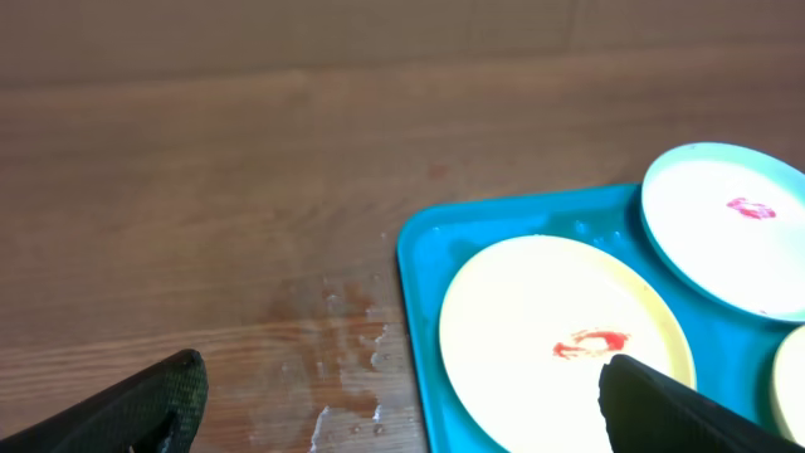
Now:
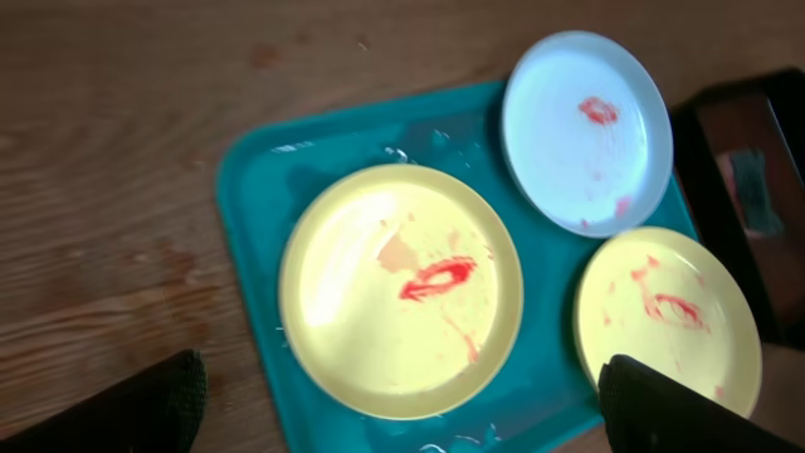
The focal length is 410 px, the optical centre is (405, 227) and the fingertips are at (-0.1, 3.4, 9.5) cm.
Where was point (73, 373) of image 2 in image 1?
[271, 371]
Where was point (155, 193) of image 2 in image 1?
[352, 250]
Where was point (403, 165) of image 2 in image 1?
[549, 236]
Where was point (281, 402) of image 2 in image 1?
[432, 436]
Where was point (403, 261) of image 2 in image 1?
[553, 322]
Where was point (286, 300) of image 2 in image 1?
[442, 338]
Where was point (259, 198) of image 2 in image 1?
[427, 258]
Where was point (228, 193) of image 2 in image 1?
[404, 252]
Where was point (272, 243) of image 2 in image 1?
[433, 294]
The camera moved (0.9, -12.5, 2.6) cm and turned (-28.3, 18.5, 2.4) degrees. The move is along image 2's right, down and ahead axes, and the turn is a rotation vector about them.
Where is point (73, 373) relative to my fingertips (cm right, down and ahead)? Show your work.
In image 1: (271, 371)
Lens distortion: small
Without the rotation = (271, 371) rotated by (28.3, -18.5, -2.4) degrees = (115, 176)
Shift in y = 176 - 373 = -197 px
Pixels from centre = 176 - 227 = -51 px
Depth = (focal length * move down - pixels from centre * move ahead) / shift = (410 * (-12.5) - (-51) * 2.6) / (-197) = (-5125 - (-132.6)) / (-197) = -4992.4 / (-197) = 25.3 cm
Right of the camera ≈ -20.8 cm
Down from the camera ≈ 9.1 cm
Offset = (right, down, depth) - fingertips = (-20.8, 9.1, 25.3) - (-0.1, 3.4, 9.5) = (-20.7, 5.7, 15.8) cm
Between the fingers? no
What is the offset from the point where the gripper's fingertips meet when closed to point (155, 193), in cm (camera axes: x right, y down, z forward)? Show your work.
In image 1: (352, 250)
Lens distortion: small
Without the rotation = (352, 250) rotated by (28.3, -18.5, -2.4) degrees = (185, 30)
Shift in y = 30 - 193 = -163 px
Pixels from centre = 30 - 227 = -197 px
Depth = (focal length * move down - pixels from centre * move ahead) / shift = (410 * (-12.5) - (-197) * 2.6) / (-163) = (-5125 - (-512.2)) / (-163) = -4612.8 / (-163) = 28.3 cm
Right of the camera ≈ -17.4 cm
Down from the camera ≈ -2.4 cm
Offset = (right, down, depth) - fingertips = (-17.4, -2.4, 28.3) - (-0.1, 3.4, 9.5) = (-17.3, -5.8, 18.8) cm
Between the fingers? no
